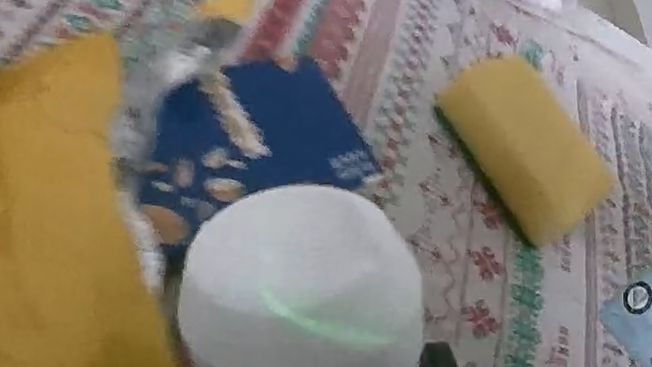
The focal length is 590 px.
Which border of the image, left or right, is farther from the yellow sponge? Answer: Left
Imagine looking back at the camera from the far side of the scene. Would the yellow sponge be on your right or left compared to the white plastic bottle at (x=307, y=339)? Answer: Left
To spot the yellow cloth at (x=34, y=243) near the beginning of an edge-to-edge sweep of the photo, should the sweep begin at the right or left edge? Answer: Left
Judging sizes from this photo as if everything were the same distance away, would you underestimate or overestimate the size of the white plastic bottle at (x=307, y=339) relative to the yellow sponge? Answer: Overestimate
If a banner gradually covered the image from the top down, which of the white plastic bottle at (x=307, y=339) or the yellow sponge would be hidden first? Answer: The yellow sponge
